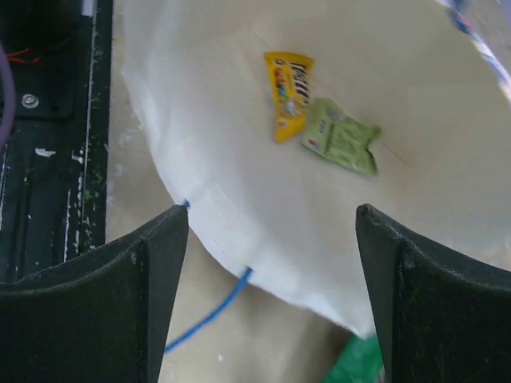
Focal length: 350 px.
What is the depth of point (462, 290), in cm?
6.6
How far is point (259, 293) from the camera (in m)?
0.34
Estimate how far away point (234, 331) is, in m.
0.32
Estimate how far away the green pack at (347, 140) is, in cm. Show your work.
Physical span: about 9.7 cm
Edge pixels: (306, 117), (372, 154)
Apparent span = sqrt((372 - 306)^2 + (154 - 117)^2) = 76 px
Distance from the camera = focal length * physical span / apparent span = 350 * 9.7 / 76 = 44.7 cm
